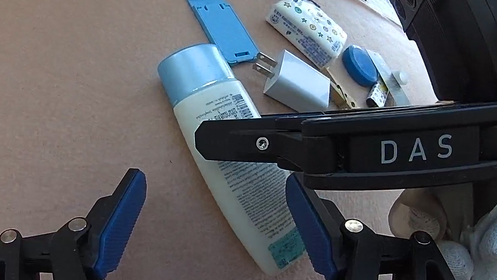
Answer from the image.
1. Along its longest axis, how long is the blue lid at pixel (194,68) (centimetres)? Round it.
Around 4 centimeters.
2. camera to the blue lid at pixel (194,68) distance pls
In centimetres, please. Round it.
Around 14 centimeters.
